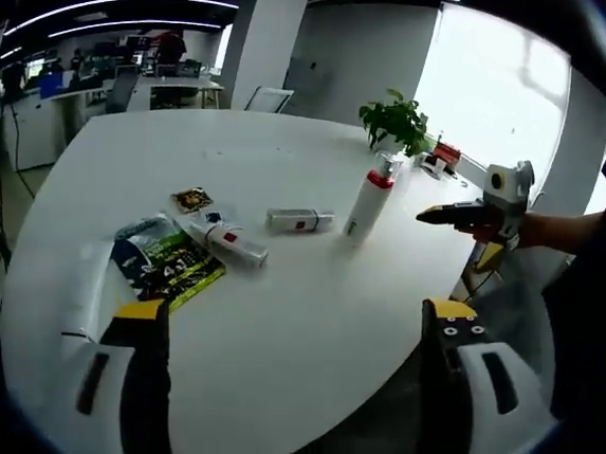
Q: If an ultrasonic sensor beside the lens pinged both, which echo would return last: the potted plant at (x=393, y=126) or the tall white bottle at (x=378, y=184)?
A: The potted plant
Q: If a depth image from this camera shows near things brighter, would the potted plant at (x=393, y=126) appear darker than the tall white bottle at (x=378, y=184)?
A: Yes
